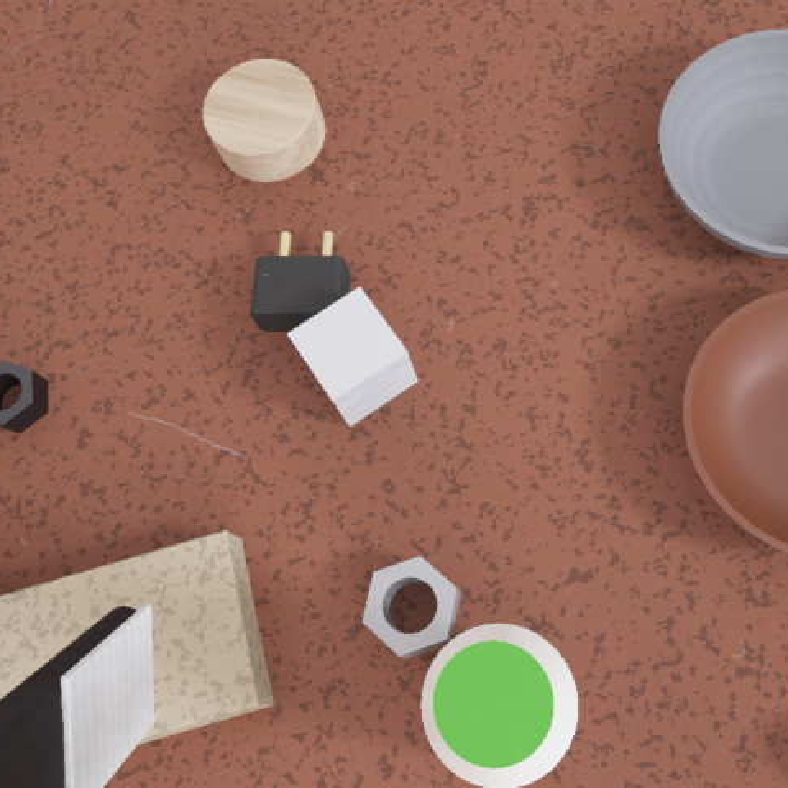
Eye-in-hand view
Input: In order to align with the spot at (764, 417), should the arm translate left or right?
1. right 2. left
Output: 1
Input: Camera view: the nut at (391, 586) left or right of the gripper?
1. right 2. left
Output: 2
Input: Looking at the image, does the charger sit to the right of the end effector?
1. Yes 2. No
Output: 2
